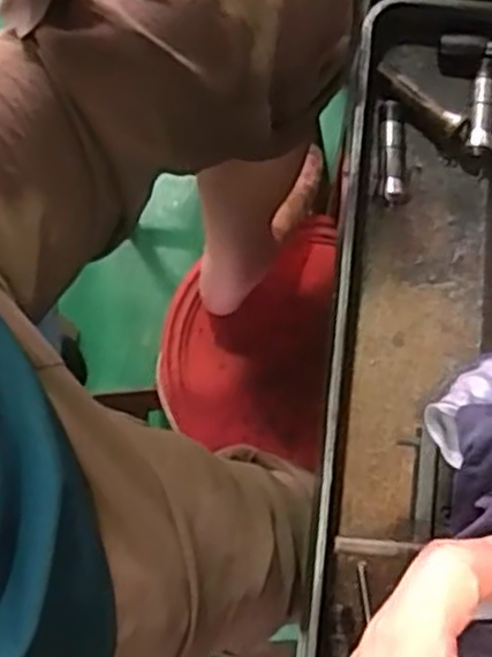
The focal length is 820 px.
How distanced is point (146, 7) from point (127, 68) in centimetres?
4.2

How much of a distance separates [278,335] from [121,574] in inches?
19.08

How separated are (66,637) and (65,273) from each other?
0.212m

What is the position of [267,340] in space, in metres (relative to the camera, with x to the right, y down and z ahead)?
(0.025, 0.013, 0.912)

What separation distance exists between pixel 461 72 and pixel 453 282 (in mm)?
163

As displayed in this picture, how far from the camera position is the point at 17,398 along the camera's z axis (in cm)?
39.9

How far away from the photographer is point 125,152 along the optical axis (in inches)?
19.21

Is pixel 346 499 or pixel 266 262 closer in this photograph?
pixel 346 499

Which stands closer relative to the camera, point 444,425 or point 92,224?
point 444,425

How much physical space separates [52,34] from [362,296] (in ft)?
0.884

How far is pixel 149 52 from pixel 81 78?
0.140 ft

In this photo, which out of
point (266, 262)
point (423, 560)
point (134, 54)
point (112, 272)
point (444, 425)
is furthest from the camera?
point (112, 272)

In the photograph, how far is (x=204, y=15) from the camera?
482 millimetres

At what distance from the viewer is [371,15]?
0.591 m

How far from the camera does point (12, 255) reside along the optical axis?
46.7 centimetres

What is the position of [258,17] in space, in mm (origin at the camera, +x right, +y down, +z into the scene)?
(8, -186, 488)

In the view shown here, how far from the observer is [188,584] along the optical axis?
48.6cm

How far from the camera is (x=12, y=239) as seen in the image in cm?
46.5

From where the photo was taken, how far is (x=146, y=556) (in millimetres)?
468

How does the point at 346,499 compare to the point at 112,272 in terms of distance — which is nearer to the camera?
the point at 346,499

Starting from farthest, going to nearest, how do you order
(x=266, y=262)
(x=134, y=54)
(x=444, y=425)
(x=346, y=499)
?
1. (x=266, y=262)
2. (x=346, y=499)
3. (x=134, y=54)
4. (x=444, y=425)

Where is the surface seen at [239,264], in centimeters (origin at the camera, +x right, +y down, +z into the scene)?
(-0.6, -6.2, 79.4)

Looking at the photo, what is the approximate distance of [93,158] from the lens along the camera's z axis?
476mm
